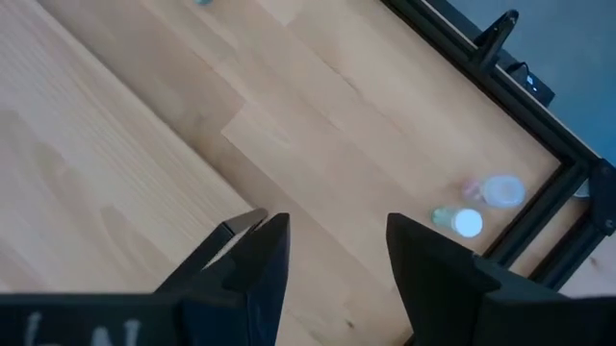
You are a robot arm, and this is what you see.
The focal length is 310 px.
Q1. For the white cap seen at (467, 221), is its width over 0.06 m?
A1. No.

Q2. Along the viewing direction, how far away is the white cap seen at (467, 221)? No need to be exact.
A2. About 0.29 m.

